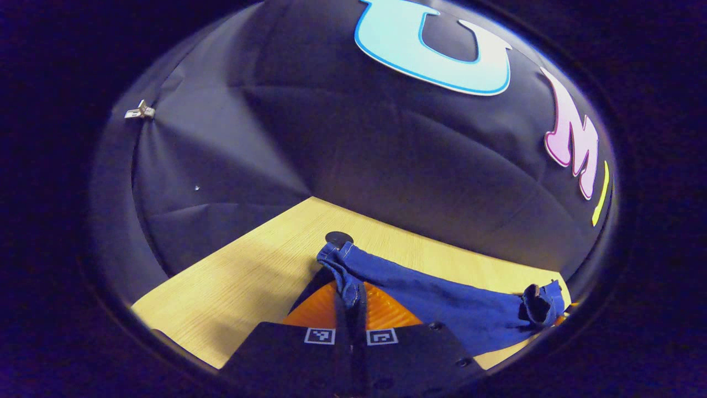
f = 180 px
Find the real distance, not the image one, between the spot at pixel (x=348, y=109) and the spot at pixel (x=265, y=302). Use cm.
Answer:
About 36 cm.
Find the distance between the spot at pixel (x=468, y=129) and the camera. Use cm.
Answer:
About 22 cm.
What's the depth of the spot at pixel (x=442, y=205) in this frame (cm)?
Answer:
About 33 cm.
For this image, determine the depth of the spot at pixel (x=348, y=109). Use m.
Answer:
About 0.27 m.
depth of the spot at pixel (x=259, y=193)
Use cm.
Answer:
About 41 cm.
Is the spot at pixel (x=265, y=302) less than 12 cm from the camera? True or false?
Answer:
False.
